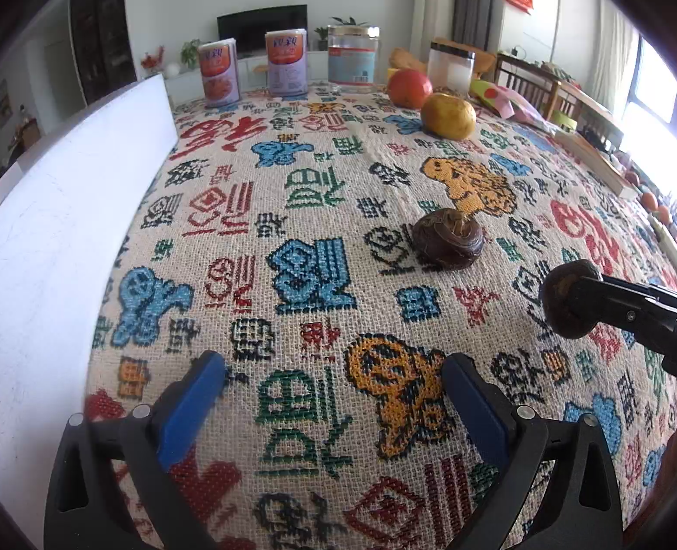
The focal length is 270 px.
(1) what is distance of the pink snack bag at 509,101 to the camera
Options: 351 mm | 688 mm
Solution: 351 mm
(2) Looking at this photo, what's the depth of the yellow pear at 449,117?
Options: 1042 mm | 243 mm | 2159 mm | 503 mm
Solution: 243 mm
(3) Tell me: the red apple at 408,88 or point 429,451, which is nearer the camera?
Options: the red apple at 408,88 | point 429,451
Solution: point 429,451
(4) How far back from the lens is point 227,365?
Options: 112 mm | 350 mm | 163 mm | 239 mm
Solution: 112 mm
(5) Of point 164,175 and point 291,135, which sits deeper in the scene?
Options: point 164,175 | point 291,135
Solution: point 291,135
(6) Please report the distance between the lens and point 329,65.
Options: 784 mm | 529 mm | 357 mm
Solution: 357 mm
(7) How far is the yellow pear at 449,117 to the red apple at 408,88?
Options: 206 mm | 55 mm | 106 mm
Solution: 106 mm
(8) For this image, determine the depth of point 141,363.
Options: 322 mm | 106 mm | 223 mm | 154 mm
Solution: 106 mm
